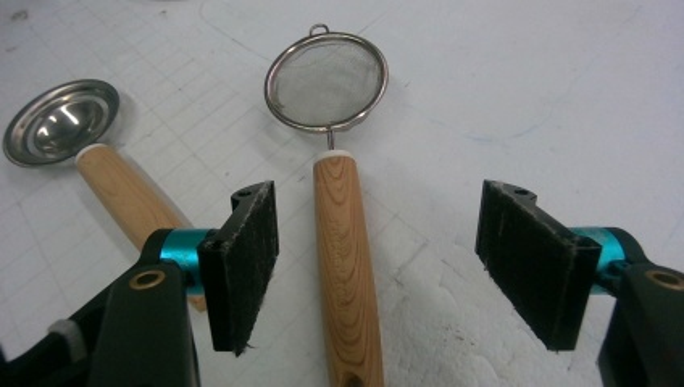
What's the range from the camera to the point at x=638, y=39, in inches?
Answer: 8.0
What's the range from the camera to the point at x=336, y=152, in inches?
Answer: 6.5
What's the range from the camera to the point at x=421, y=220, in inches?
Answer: 6.6
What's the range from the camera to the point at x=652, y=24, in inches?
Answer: 8.2
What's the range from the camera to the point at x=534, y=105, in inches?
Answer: 7.5
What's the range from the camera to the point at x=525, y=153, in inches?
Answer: 6.9
